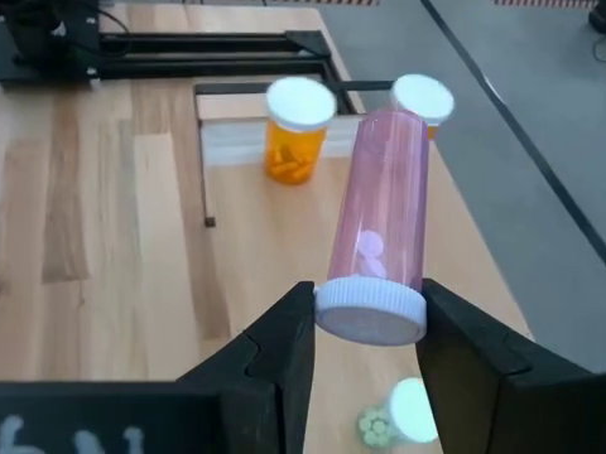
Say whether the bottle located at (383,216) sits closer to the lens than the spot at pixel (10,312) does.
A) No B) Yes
B
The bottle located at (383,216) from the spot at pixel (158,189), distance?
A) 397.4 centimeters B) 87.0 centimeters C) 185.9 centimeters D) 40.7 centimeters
D
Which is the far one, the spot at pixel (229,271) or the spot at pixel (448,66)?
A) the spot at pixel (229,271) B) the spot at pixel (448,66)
B
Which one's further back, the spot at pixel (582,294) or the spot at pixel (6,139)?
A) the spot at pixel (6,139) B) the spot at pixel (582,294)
B
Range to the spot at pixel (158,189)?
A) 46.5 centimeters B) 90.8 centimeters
A
